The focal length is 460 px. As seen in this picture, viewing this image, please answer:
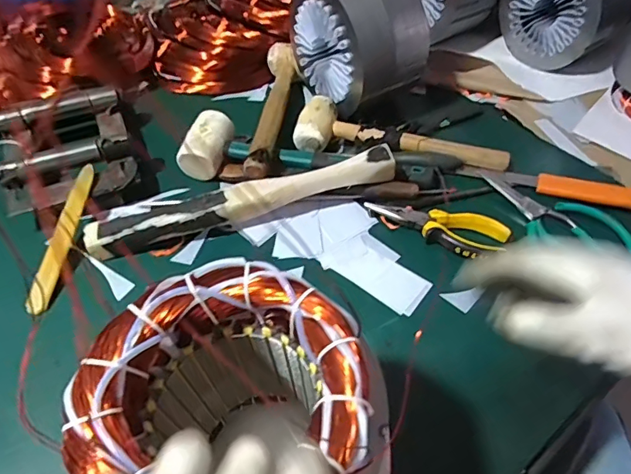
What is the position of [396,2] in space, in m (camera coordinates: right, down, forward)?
(0.094, -0.266, 0.545)

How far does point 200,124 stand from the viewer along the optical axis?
1.801 feet

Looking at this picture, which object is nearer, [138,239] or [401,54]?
[138,239]

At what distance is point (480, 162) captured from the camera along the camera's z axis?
543 mm

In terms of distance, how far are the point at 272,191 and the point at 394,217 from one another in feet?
0.434

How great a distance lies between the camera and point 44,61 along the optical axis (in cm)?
62.8

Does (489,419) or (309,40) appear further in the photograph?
(309,40)

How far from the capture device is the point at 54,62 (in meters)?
0.635

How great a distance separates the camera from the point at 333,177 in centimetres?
49.6

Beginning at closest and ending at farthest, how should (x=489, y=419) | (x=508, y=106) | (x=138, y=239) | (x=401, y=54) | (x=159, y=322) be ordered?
1. (x=159, y=322)
2. (x=489, y=419)
3. (x=138, y=239)
4. (x=401, y=54)
5. (x=508, y=106)

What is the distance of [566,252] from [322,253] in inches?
9.62

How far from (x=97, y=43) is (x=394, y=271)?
54.7cm

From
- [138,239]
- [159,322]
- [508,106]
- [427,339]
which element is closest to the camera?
[159,322]

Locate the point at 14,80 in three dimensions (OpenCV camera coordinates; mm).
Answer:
(-391, -203, 651)

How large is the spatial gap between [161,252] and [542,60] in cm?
63.0

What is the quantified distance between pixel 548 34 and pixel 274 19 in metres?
0.412

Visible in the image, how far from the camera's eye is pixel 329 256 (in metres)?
0.481

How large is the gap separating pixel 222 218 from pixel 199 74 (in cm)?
32.2

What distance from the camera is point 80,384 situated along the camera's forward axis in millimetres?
214

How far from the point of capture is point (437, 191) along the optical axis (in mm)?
529

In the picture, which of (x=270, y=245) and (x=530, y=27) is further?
(x=530, y=27)

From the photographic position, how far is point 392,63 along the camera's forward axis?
1.825ft

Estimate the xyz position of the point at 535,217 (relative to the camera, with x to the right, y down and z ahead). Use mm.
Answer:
(241, -21, 497)
